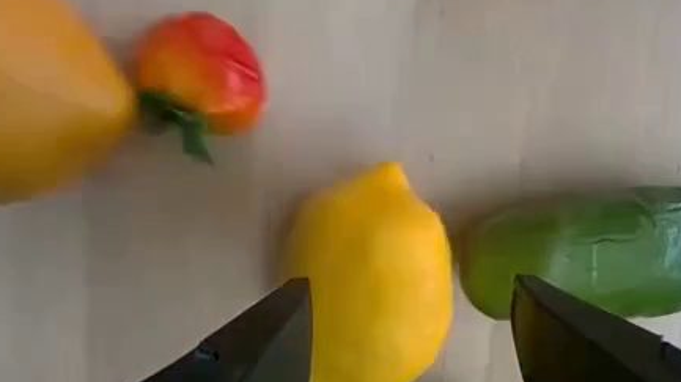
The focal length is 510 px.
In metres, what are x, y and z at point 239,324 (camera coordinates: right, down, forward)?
(-0.016, 0.021, 0.081)

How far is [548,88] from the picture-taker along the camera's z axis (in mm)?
183

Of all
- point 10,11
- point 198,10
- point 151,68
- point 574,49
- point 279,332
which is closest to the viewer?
point 279,332

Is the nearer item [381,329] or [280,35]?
[381,329]

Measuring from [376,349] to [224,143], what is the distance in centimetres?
7.8

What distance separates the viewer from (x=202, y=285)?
0.168m

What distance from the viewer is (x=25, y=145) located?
10.8cm

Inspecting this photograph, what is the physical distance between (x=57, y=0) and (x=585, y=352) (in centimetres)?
12.9

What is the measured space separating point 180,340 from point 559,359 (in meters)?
0.126

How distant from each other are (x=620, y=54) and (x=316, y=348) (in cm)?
15.2

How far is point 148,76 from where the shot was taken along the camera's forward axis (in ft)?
0.425

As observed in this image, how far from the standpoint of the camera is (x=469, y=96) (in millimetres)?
177

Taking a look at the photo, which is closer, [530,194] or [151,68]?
[151,68]

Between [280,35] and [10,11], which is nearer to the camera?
[10,11]

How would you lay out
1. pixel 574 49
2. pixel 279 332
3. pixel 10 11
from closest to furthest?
pixel 279 332
pixel 10 11
pixel 574 49

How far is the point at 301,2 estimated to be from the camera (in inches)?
6.31

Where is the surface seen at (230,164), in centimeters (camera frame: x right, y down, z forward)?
(-3.4, -0.8, 16.4)

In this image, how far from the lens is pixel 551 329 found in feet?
0.286

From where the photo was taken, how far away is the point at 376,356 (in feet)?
0.436

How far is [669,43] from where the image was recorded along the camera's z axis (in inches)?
7.52

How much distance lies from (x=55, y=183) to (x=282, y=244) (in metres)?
0.071

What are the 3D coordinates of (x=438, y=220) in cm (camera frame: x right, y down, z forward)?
(2.8, 0.9, 14.4)
